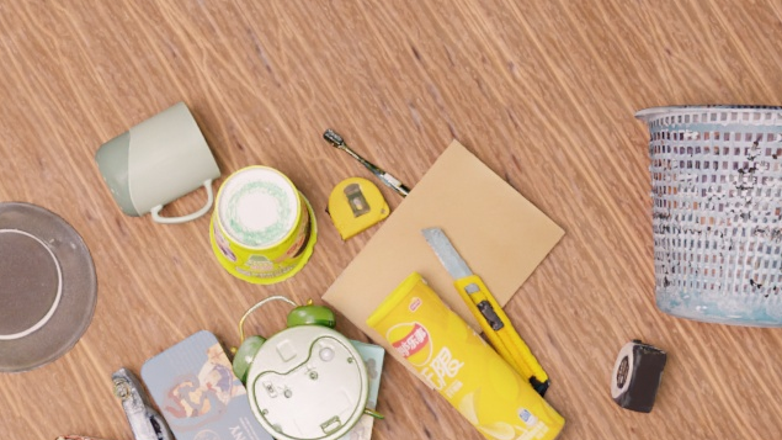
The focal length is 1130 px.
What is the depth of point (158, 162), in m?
1.097
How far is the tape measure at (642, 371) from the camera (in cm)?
112.7
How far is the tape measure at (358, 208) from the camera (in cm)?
116.0
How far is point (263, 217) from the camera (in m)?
1.057
